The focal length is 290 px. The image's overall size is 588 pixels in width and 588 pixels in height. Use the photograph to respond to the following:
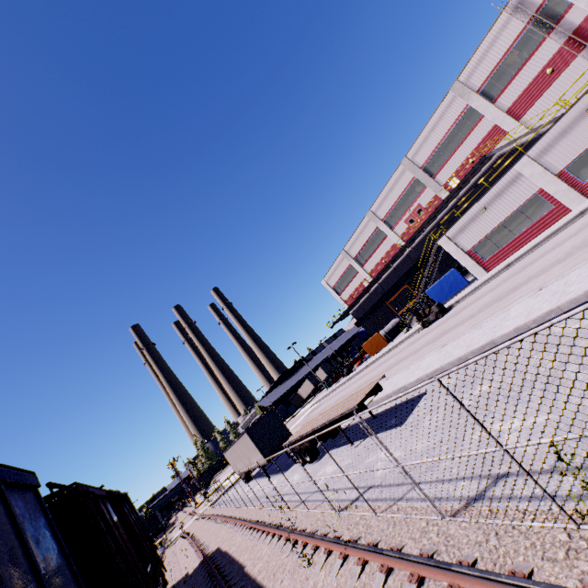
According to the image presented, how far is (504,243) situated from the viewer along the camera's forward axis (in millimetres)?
24078

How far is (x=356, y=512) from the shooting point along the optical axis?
24.0 ft

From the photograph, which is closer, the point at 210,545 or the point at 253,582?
the point at 253,582

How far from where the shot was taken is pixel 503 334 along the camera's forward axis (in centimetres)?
986

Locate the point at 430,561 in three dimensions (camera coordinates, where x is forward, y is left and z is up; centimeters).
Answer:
(391, -182, -357)

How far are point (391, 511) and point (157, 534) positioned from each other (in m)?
67.4

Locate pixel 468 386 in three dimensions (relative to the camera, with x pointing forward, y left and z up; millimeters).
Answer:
(9688, -5737, -3042)

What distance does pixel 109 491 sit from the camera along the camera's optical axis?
10.7 metres

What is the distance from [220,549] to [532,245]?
84.2ft

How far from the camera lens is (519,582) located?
2904 mm

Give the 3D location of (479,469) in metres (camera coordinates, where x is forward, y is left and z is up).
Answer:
(5.41, -3.41, -3.22)

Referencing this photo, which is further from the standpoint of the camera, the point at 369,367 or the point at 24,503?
the point at 369,367

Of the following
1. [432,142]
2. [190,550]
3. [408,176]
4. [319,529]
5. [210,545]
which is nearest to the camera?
[319,529]

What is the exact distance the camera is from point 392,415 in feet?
43.0

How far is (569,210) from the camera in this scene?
2045 cm

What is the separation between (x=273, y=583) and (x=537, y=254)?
2103 centimetres

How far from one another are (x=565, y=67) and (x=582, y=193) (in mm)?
11776

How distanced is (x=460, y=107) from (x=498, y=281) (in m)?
19.6

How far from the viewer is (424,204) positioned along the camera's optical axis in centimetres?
3491

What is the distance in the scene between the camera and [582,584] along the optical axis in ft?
8.71

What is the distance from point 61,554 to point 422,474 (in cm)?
698

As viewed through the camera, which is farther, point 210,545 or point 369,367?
point 369,367

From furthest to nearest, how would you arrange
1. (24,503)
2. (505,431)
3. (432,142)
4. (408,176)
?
(408,176) > (432,142) > (505,431) > (24,503)
